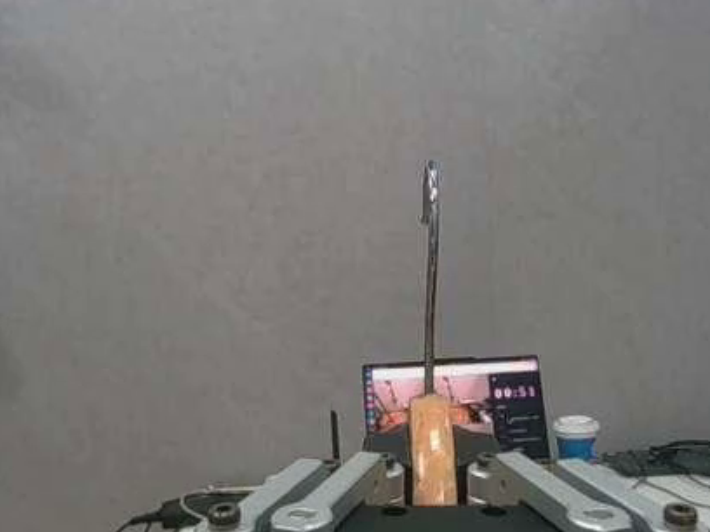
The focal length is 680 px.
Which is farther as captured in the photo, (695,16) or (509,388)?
(695,16)

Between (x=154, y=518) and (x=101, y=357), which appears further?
(x=101, y=357)

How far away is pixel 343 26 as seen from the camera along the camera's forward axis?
4.804 feet

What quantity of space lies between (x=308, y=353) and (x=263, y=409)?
0.150 meters

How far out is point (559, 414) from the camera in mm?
1454

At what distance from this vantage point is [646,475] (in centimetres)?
129.3

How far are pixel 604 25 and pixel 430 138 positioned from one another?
1.530ft

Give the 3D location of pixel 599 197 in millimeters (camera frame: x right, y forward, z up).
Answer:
(537, 1473, 151)

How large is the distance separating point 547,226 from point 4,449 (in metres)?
1.224

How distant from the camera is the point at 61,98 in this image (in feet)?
4.722

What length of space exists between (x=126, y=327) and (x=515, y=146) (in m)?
0.907

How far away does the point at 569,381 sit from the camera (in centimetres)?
145.7

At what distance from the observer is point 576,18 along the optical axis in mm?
1484

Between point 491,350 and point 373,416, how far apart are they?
0.350m

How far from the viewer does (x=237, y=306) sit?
1438 mm

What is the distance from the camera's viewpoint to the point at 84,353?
1.423 m

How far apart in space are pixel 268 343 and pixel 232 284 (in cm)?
14.5

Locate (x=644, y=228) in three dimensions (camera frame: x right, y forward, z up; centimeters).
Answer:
(64.1, 147.4, 8.3)

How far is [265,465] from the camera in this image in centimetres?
142.7

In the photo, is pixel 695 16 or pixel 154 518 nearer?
pixel 154 518

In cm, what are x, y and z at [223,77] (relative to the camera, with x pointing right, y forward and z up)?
(-27.2, 145.2, 39.3)
